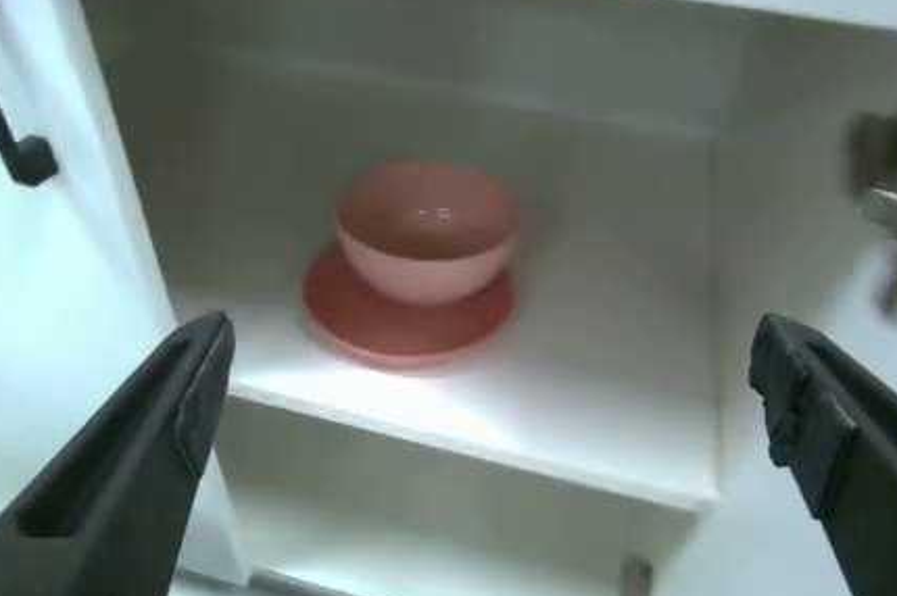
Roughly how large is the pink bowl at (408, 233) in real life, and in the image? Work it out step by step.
Actual span ≈ 12.9 cm
Opposite edges: (341, 233), (514, 233)
Span in pixels = 514 - 341 = 173 px
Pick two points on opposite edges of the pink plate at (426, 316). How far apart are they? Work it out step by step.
Actual span ≈ 14.8 cm
Opposite edges: (304, 296), (497, 328)
Span in pixels = sqrt((497 - 304)^2 + (328 - 296)^2) = 196 px
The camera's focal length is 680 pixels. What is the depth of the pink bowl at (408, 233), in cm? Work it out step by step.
Distance from the camera = focal length * actual span / span in pixels = 680 * 12.9 / 173 = 50.7 cm
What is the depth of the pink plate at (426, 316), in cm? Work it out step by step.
Distance from the camera = focal length * actual span / span in pixels = 680 * 14.8 / 196 = 51.3 cm
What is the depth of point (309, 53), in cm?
75.4
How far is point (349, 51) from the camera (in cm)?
74.3
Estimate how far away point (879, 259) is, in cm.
30.6
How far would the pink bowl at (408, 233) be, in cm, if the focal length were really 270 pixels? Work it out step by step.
Distance from the camera = focal length * actual span / span in pixels = 270 * 12.9 / 173 = 20.1 cm
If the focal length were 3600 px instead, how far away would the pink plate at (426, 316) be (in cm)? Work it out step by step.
Distance from the camera = focal length * actual span / span in pixels = 3600 * 14.8 / 196 = 271.8 cm
